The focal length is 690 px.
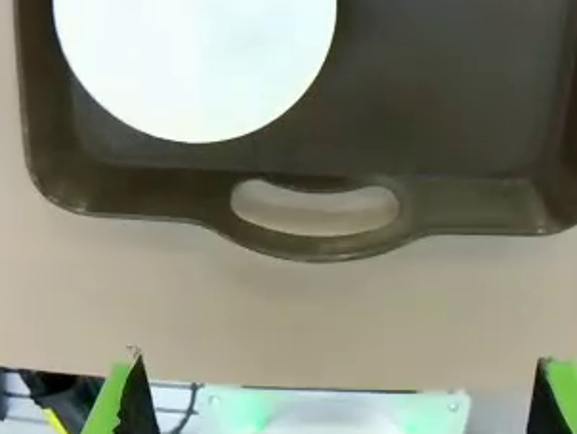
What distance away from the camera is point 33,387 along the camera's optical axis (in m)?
0.562

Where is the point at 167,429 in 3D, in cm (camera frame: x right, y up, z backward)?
(-11.6, -20.1, -62.8)

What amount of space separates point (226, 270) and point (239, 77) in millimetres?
142

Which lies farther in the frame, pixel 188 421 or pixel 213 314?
pixel 188 421

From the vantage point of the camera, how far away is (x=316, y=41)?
0.844 ft

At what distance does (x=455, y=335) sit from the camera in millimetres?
398

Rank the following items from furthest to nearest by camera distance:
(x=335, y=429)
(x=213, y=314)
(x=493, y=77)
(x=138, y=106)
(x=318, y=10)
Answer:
(x=335, y=429)
(x=213, y=314)
(x=493, y=77)
(x=138, y=106)
(x=318, y=10)

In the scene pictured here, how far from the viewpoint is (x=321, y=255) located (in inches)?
13.16

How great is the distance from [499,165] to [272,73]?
14.5 centimetres

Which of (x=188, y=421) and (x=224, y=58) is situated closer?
(x=224, y=58)

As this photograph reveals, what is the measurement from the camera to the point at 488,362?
1.333ft

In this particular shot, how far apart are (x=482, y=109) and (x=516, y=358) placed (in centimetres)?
16.5

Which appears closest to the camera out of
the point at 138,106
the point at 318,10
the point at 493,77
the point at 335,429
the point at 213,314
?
the point at 318,10

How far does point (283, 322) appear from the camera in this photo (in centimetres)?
39.6

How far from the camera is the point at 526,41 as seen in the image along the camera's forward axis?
31.6cm

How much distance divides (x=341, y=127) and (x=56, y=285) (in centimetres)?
19.0

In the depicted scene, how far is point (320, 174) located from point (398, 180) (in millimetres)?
40

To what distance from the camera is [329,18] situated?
25.3cm

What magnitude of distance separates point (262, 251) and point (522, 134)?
14.5cm

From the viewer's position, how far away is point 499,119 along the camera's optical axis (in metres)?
0.335

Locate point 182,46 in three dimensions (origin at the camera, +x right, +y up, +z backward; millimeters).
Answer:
(-42, 66, -263)

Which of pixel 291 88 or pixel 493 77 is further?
pixel 493 77

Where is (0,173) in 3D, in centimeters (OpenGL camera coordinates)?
(-15.8, 2.3, -35.8)
